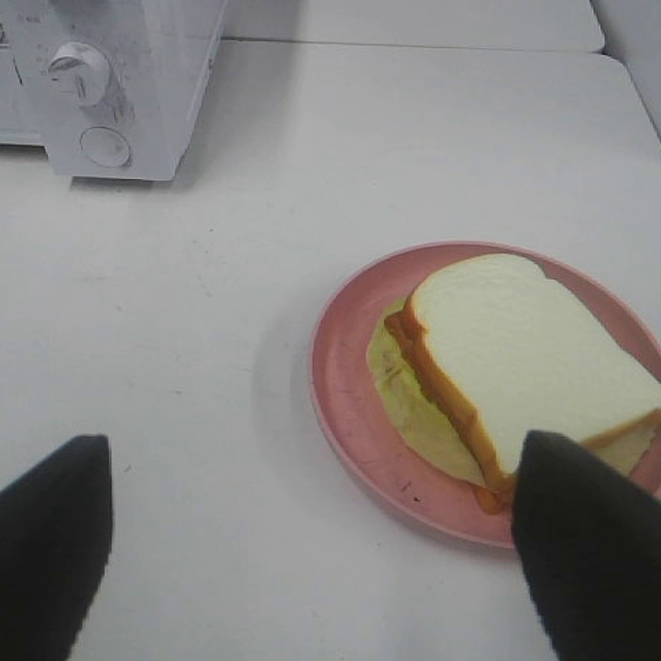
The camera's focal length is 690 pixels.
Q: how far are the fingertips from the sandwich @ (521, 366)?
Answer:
275 mm
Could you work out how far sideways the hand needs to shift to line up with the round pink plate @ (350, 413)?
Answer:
27 mm right
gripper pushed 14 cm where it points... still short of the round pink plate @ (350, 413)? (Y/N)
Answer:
Y
